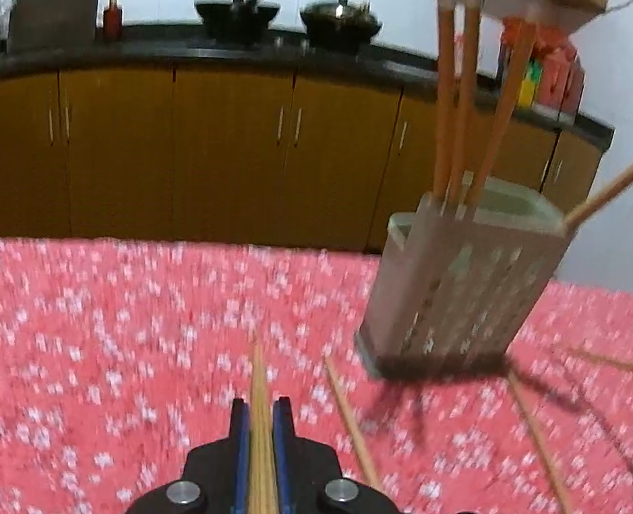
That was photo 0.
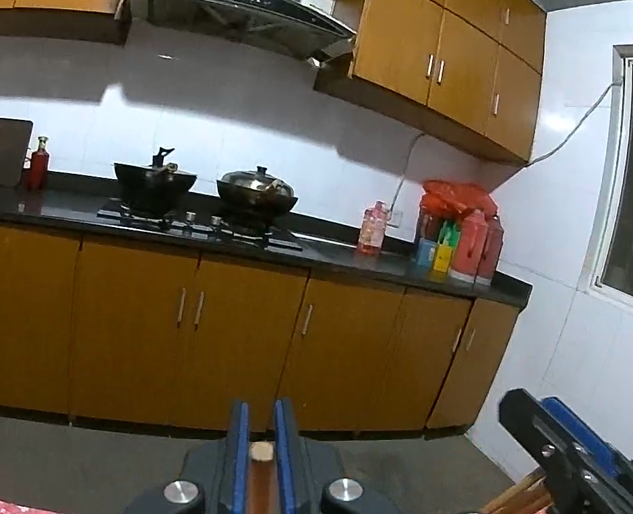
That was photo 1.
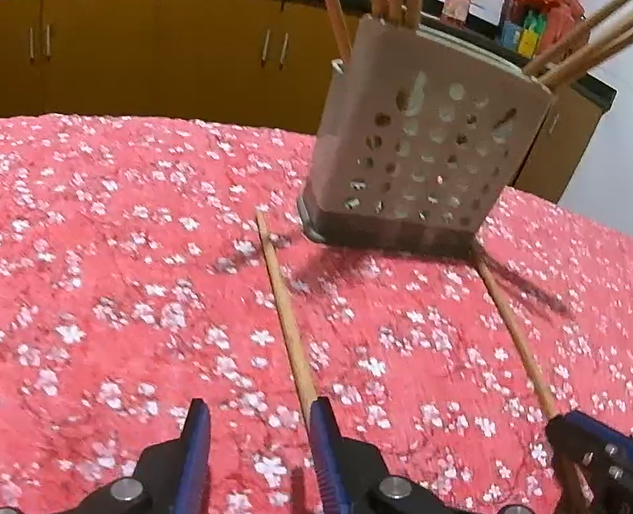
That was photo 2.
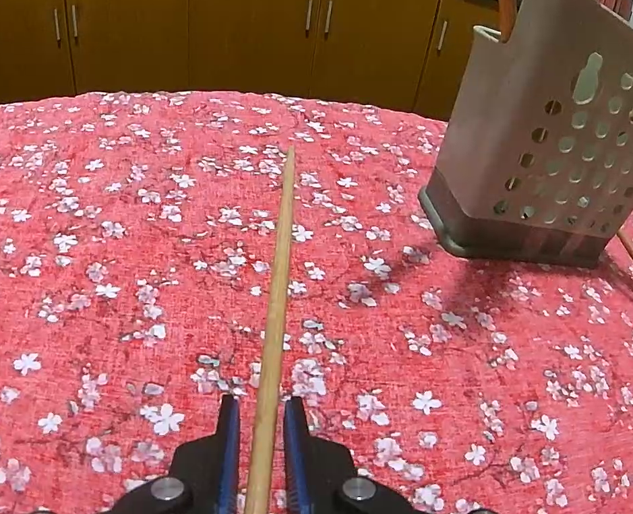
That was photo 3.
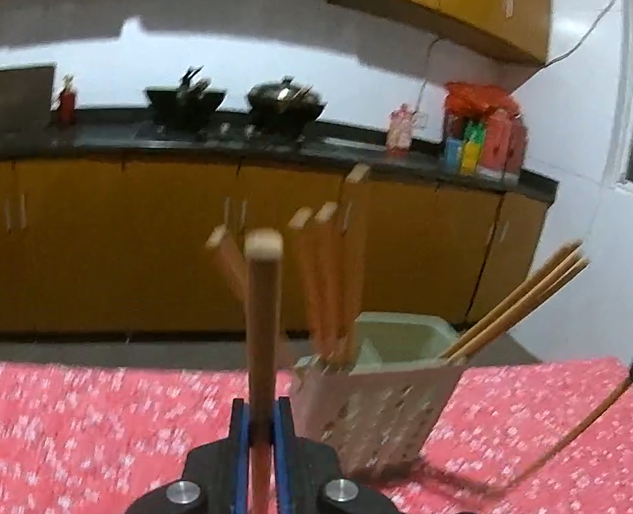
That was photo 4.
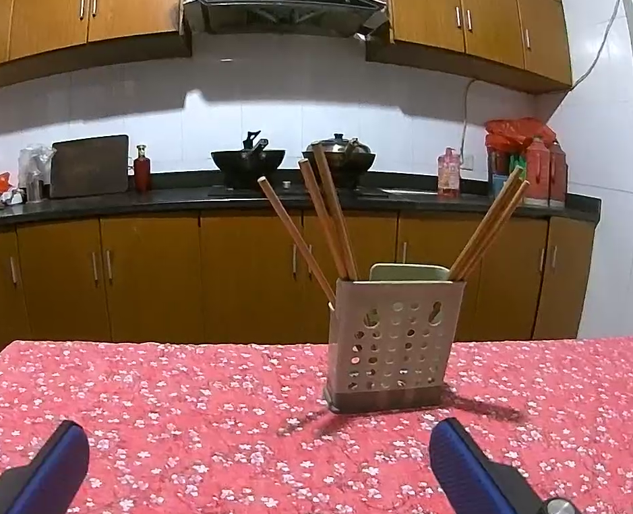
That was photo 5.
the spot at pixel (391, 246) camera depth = 163.3 cm
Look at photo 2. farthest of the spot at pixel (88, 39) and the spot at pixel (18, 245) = The spot at pixel (88, 39)
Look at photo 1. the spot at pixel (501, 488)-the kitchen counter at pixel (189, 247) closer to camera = The kitchen counter at pixel (189, 247)
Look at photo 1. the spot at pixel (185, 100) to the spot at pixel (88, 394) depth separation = 44.1 cm
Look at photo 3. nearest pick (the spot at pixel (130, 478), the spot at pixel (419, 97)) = The spot at pixel (130, 478)
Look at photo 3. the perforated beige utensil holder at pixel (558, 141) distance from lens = 16.2 cm
